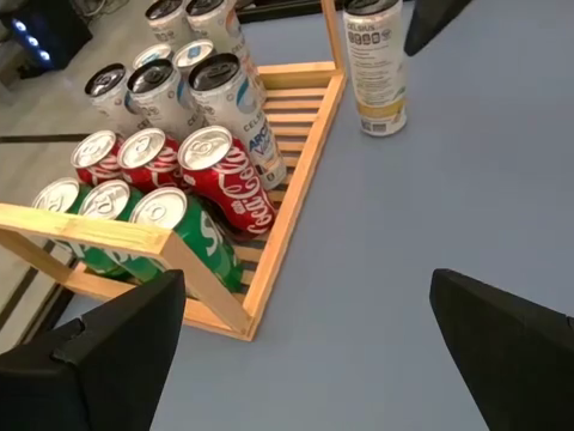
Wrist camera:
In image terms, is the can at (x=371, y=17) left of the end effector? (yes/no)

No.

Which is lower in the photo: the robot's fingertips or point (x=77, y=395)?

Point (x=77, y=395) is lower in the photo.

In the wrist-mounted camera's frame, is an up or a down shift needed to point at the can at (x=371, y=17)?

Shift up.

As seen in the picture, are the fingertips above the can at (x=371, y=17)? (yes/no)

No.

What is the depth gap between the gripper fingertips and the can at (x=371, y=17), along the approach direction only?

0.287 m from the fingertips.

